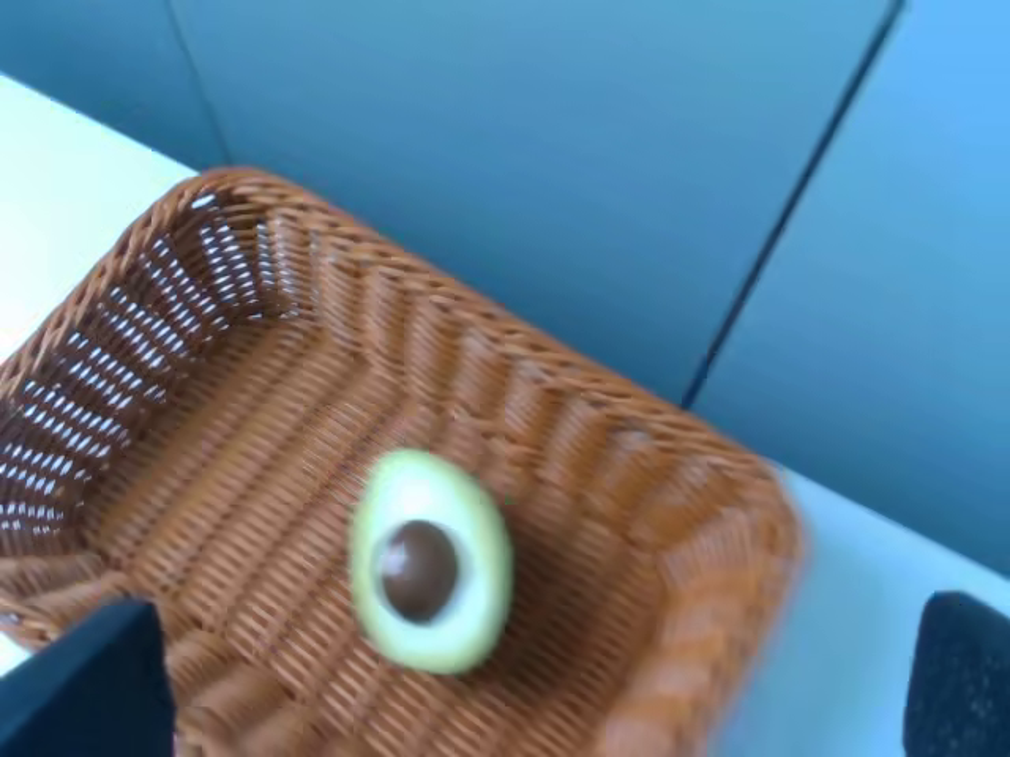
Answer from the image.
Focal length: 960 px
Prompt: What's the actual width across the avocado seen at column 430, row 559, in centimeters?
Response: 6.6 cm or so.

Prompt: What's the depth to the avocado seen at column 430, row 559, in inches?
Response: It's 14.2 in away.

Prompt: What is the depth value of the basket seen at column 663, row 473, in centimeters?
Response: The basket seen at column 663, row 473 sits about 39.4 cm away.

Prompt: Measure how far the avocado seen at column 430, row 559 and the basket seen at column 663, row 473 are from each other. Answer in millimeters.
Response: Best guess: 103 mm.

